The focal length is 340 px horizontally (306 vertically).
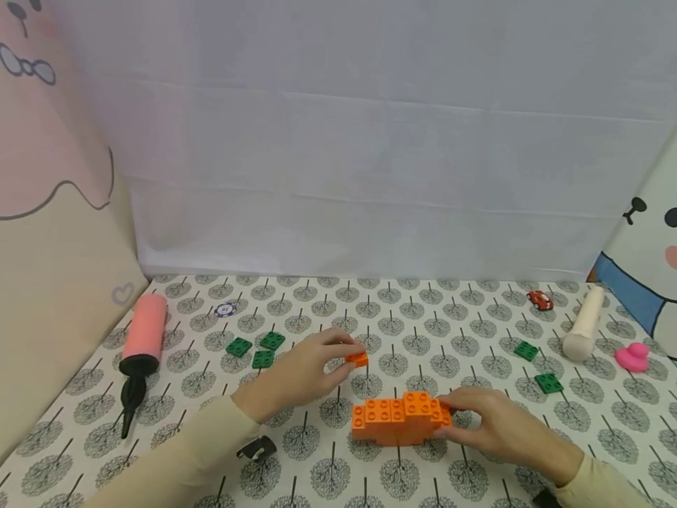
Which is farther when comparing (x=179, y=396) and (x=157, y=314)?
(x=157, y=314)

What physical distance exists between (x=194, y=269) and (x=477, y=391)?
0.63 meters

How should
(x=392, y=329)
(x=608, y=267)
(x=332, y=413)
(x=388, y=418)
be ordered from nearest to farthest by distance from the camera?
(x=388, y=418) < (x=332, y=413) < (x=392, y=329) < (x=608, y=267)

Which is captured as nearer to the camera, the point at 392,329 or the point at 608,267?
the point at 392,329

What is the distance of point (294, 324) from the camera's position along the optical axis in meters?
0.65

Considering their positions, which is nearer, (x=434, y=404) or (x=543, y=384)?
(x=434, y=404)

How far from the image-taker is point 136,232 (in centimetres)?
74.9

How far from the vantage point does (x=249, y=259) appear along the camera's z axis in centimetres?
74.9

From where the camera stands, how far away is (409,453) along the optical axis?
0.45m

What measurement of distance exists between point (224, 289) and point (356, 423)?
1.422 ft

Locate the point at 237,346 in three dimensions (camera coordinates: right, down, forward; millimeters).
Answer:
(-172, 176, 598)

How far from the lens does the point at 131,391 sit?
0.51 metres

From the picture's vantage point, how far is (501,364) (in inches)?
21.65

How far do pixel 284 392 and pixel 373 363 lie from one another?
0.22 m

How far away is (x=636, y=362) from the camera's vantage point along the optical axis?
519 millimetres

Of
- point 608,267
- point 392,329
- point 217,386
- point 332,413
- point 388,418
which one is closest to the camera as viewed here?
point 388,418

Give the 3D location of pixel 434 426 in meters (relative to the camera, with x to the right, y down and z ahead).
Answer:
(0.122, 0.241, 0.415)

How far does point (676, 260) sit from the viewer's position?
529mm

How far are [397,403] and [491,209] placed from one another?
433 mm

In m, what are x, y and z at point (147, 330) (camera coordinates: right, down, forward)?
(-0.318, 0.142, 0.600)

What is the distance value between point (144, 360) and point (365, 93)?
56.2 cm

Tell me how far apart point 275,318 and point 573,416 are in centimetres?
52.3

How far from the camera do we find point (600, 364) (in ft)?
1.76
